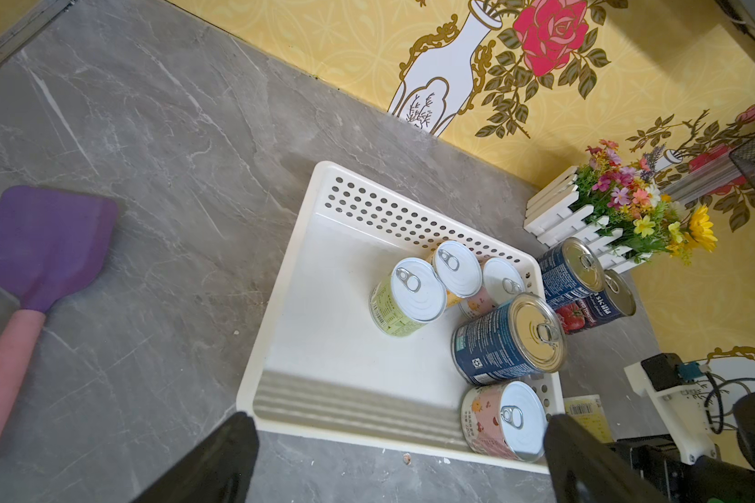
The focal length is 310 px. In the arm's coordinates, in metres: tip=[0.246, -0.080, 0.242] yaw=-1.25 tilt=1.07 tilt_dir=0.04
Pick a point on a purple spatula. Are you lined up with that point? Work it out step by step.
Purple spatula: at (52, 227)
Where the gripper would land if it went straight down: (275, 444)
Offset right in the image ≈ -0.217 m
Offset up in the image ≈ 0.152 m
Image right, in the arm's axes = (cos(yaw), sin(yaw)) = (cos(-1.25), sin(-1.25)) = (0.315, -0.949)
Image up, in the arm's axes = (-sin(yaw), cos(yaw)) = (0.949, 0.315)
Move = offset right × image right + offset up × image up = -0.217 × (0.315, -0.949) + 0.152 × (0.949, 0.315) = (0.076, 0.254) m
Target = tip + move = (0.246, -0.080) + (0.076, 0.254) = (0.322, 0.174) m
Distance to move = √(0.076² + 0.254²) = 0.265 m
Lined up (within 0.02 m)? 0.265 ≥ 0.02, so no
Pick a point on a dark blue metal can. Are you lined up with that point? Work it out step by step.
Dark blue metal can: at (571, 267)
Where the gripper would land if it went straight down: (275, 444)
Offset right in the image ≈ 0.351 m
Offset up in the image ≈ 0.210 m
Image right, in the arm's axes = (cos(yaw), sin(yaw)) = (cos(-1.25), sin(-1.25)) = (0.315, -0.949)
Image up, in the arm's axes = (-sin(yaw), cos(yaw)) = (0.949, 0.315)
Move = offset right × image right + offset up × image up = 0.351 × (0.315, -0.949) + 0.210 × (0.949, 0.315) = (0.310, -0.267) m
Target = tip + move = (0.246, -0.080) + (0.310, -0.267) = (0.556, -0.347) m
Distance to move = √(0.310² + (-0.267)²) = 0.409 m
Lined up (within 0.02 m)? 0.409 ≥ 0.02, so no
